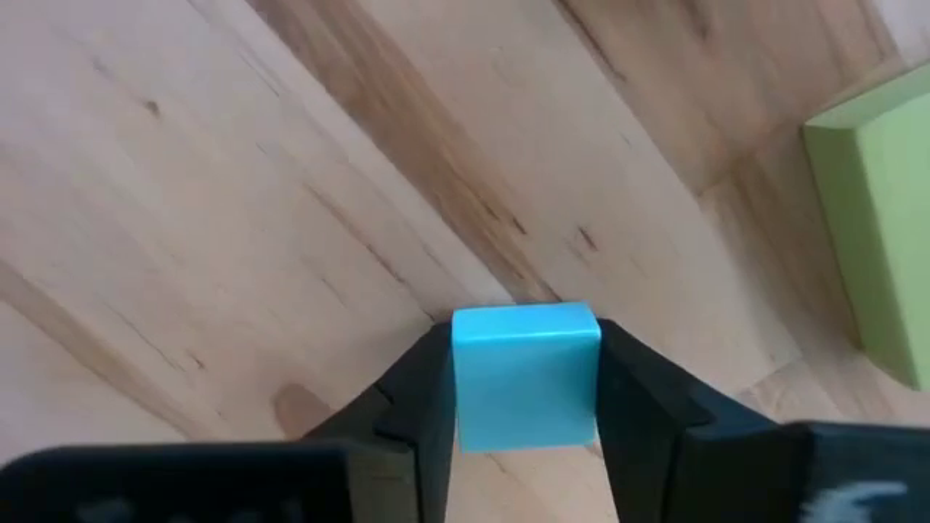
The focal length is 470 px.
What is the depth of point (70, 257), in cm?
11.2
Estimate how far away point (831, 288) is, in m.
0.105
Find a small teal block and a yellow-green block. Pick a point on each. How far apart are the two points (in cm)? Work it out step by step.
Small teal block: pixel (525, 374), depth ≈ 9.4 cm
Yellow-green block: pixel (879, 231), depth ≈ 9.1 cm
Difference across the image ≈ 7.5 cm
Depth difference = 9.4 - 9.1 = 0.3 cm
Distance = √(difference across the image² + depth difference²) = √(7.5² + 0.3²) = 7.5 cm
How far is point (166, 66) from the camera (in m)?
0.095
